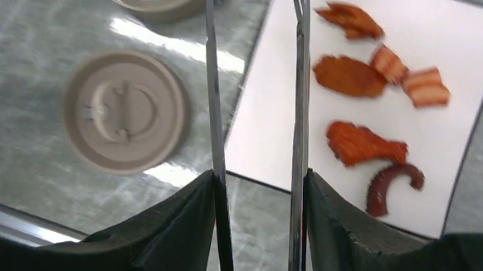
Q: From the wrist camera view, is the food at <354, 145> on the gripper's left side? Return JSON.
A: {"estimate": false}
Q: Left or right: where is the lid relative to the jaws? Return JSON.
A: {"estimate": "left"}
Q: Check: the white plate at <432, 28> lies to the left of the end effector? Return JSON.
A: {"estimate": false}
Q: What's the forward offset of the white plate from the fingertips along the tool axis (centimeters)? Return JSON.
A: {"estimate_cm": 18.6}
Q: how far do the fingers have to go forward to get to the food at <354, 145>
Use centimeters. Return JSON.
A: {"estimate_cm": 9.2}
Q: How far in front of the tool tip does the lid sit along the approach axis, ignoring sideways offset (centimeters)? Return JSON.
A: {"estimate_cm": 12.4}
